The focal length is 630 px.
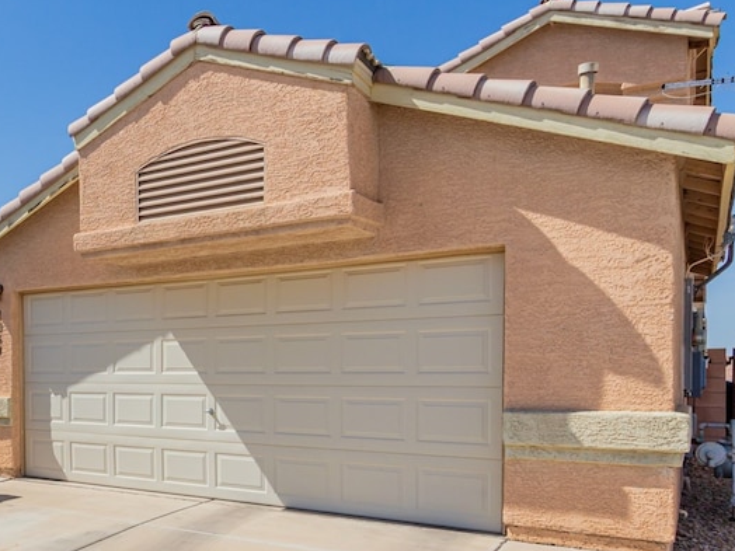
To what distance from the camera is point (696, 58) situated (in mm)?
10290

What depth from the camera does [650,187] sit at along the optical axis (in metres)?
5.23

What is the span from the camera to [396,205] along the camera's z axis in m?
6.14

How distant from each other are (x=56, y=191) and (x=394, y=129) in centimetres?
470

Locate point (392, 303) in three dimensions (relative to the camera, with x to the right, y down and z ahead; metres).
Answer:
(0.24, 0.28, 6.31)

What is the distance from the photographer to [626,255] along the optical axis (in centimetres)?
525

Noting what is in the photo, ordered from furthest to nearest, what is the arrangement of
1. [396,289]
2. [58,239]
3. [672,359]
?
[58,239], [396,289], [672,359]

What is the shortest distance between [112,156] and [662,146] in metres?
5.65

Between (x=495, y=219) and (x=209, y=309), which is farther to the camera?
(x=209, y=309)

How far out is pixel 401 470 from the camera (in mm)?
6190

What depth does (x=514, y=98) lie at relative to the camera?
5.49m

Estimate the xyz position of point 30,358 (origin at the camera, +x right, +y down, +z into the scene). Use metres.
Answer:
(-4.76, 1.17, 8.66)

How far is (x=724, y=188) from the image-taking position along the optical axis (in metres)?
5.64

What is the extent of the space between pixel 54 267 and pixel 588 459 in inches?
272

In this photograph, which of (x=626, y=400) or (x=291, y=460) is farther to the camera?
(x=291, y=460)

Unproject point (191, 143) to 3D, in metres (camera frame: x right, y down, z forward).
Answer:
(-1.86, -1.40, 6.55)

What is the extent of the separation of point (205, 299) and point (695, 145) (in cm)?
519

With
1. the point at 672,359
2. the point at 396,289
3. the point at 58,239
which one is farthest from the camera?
the point at 58,239

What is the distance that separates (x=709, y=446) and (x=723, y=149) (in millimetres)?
3268

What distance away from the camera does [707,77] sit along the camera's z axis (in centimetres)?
1119

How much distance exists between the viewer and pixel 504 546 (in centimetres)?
546

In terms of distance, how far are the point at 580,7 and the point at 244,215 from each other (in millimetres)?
7042

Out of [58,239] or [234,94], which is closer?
[234,94]
